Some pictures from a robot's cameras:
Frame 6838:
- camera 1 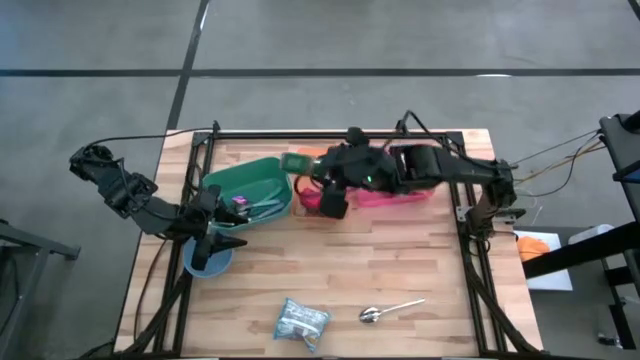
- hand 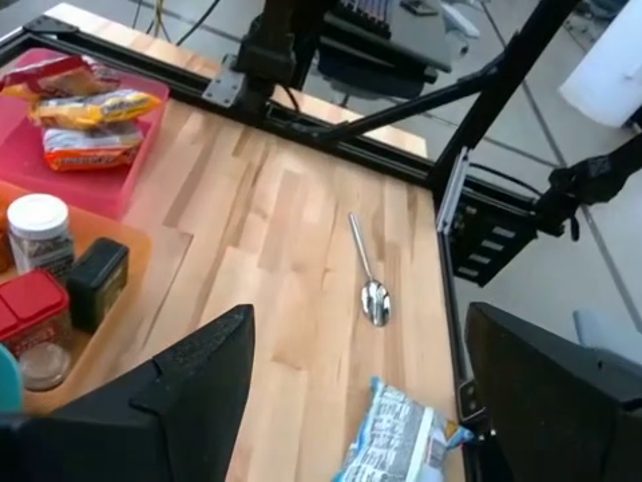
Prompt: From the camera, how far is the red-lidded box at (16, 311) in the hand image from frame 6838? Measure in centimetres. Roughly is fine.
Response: 34 cm

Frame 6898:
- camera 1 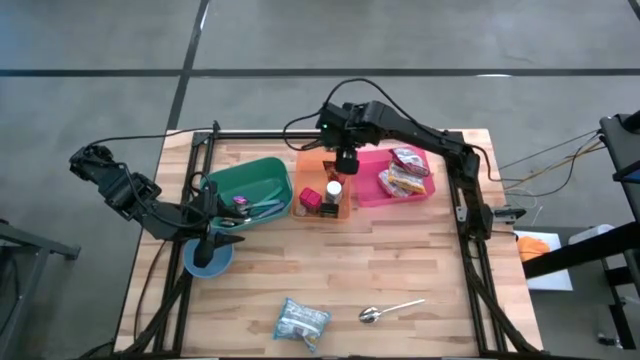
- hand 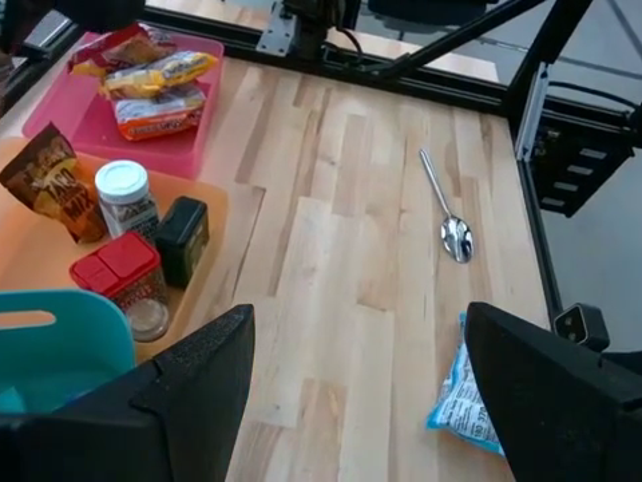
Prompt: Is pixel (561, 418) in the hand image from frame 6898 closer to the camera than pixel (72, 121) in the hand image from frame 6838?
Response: Yes

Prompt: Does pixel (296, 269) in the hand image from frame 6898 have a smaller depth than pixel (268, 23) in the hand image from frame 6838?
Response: Yes

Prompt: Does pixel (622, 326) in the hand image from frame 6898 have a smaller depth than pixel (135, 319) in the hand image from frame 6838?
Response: No

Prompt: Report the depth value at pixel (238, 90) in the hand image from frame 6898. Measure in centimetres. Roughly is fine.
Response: 68 cm

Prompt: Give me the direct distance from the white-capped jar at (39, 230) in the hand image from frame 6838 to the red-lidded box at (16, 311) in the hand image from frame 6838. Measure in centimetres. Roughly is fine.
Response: 7 cm

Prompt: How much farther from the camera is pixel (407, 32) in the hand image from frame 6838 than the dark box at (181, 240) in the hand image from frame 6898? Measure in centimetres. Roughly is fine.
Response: 78 cm

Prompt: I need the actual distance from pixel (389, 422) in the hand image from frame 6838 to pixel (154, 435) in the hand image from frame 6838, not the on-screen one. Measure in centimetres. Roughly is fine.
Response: 41 cm

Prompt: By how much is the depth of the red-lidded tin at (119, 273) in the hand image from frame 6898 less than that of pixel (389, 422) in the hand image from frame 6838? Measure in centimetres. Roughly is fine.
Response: 6 cm

